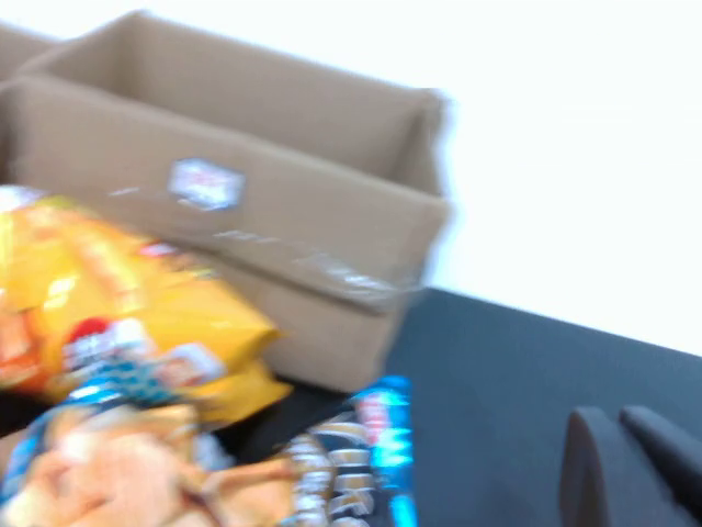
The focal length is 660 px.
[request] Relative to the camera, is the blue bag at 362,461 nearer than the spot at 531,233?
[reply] yes
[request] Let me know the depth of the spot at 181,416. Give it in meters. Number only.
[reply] 0.349
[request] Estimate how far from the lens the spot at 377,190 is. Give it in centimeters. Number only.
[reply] 37.0
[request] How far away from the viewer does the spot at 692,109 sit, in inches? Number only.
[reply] 20.9
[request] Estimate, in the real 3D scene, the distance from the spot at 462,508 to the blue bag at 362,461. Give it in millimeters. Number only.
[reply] 97
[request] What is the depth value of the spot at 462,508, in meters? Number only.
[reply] 0.428
